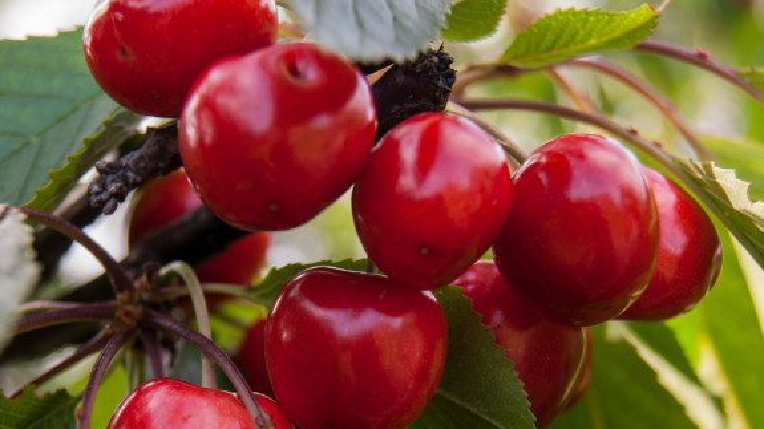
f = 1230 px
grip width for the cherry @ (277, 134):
0.9 in
